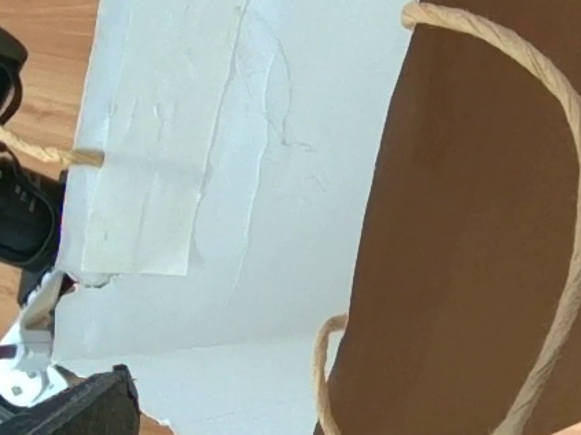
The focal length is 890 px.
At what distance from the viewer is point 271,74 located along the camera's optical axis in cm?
33.1

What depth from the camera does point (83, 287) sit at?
1.004ft

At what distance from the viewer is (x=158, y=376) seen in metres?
0.305

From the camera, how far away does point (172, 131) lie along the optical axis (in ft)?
1.025

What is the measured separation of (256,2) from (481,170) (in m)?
0.121

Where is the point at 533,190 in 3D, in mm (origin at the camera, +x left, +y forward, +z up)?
(-72, 258, 8)

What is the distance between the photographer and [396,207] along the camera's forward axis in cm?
21.6

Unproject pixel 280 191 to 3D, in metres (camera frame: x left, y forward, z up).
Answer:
(0.003, 0.350, 0.010)

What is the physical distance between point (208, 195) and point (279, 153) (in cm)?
3.4

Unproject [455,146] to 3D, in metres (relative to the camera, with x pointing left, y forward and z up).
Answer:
(-0.042, 0.224, 0.018)

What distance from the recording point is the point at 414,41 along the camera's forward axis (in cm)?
19.9

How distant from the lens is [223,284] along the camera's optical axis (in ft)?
1.125

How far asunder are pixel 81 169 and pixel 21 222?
23.2 cm

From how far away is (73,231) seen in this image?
30.0 cm

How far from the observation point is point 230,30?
0.315 m

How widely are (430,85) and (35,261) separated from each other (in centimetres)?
36.4
